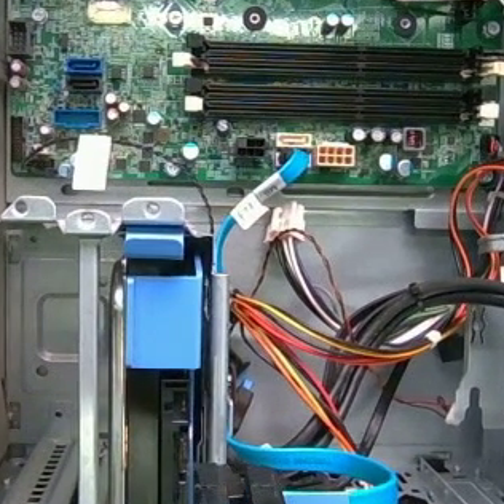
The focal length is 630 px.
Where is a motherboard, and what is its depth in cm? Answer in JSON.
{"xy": [206, 18], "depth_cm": 31.1}
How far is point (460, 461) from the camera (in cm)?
34.1
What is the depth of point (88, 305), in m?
0.18
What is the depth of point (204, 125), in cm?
31.3
